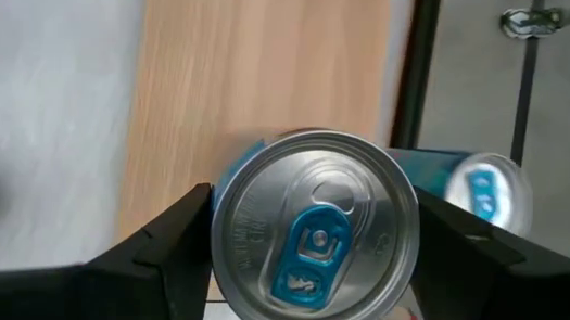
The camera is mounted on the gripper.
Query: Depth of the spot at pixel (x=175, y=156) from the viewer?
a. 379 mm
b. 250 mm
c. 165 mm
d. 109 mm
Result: b. 250 mm
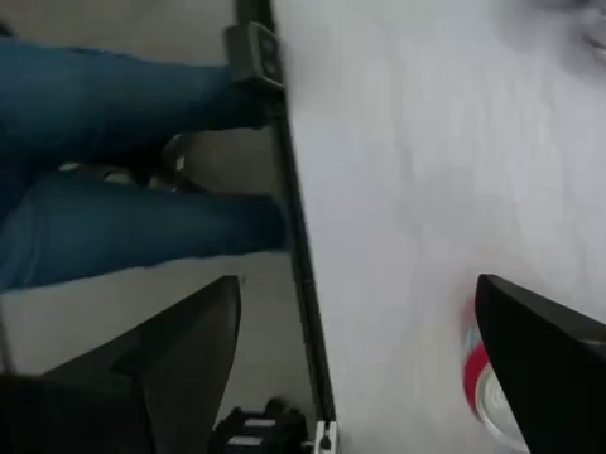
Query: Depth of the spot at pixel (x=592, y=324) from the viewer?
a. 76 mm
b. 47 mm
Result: a. 76 mm
